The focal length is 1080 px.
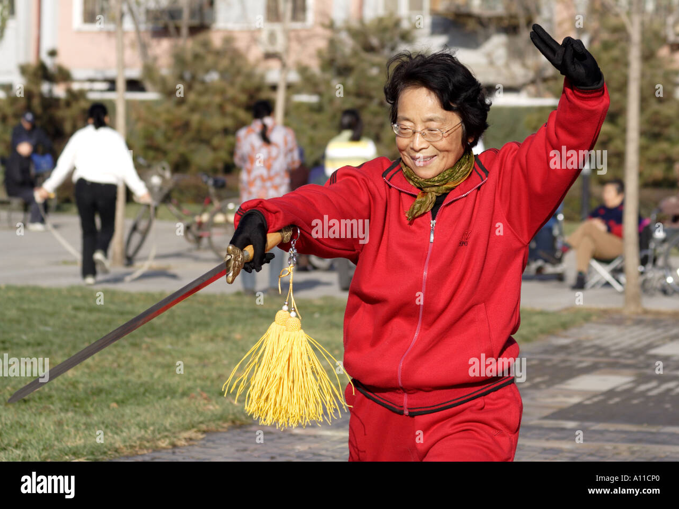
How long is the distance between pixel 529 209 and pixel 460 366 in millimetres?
521

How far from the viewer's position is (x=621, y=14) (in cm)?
1114

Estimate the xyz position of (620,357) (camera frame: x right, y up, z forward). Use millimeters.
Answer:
(2292, -840, 8819)

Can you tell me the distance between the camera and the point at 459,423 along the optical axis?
3248mm

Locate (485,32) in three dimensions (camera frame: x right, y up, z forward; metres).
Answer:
(4.43, 6.72, 32.72)

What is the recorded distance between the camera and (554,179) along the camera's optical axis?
3.19 m

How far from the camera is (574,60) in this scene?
293cm

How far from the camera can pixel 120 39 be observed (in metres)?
14.4

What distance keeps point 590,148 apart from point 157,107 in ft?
77.3

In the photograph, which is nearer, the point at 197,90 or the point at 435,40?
the point at 197,90

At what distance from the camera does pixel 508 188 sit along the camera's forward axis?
10.8 feet

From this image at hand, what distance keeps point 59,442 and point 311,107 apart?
20.6 metres

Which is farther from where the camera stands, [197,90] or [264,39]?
[264,39]

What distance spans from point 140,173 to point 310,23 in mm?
17666

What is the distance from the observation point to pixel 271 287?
12133 mm

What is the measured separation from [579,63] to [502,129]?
2192cm

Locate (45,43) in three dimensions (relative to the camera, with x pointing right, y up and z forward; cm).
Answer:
(-961, 688, 3538)

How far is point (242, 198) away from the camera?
494 inches

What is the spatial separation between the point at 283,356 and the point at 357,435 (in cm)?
36

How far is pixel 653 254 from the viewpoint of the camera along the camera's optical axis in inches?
487
